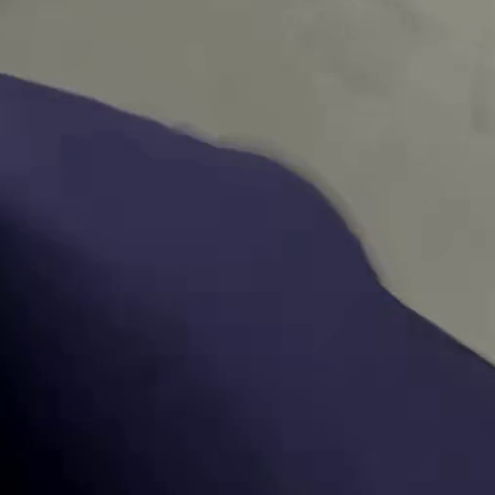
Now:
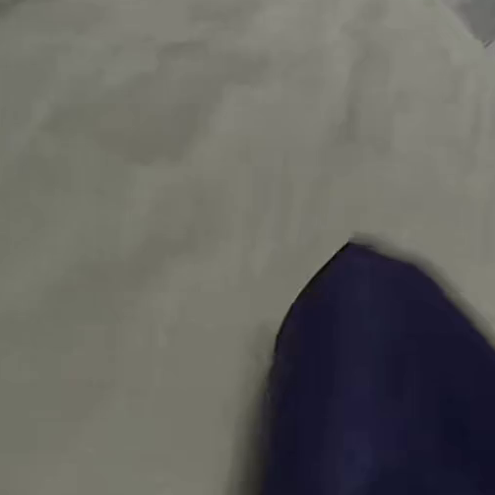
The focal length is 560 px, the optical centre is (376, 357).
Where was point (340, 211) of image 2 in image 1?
[472, 177]
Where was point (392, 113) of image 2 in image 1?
out of view
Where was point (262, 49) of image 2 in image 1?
[424, 15]
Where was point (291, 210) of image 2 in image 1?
[447, 167]
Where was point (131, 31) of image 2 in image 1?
out of view
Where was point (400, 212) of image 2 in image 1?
out of view
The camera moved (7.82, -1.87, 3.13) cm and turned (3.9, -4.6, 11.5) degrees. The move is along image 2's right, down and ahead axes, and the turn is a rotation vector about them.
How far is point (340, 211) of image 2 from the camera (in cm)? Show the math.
In image 1: (472, 177)
Lens distortion: too large to triangulate
Estimated depth ≈ 27.8 cm
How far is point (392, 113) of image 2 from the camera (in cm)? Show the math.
In image 1: out of view, so can't triangulate
Estimated depth ≈ 38.5 cm
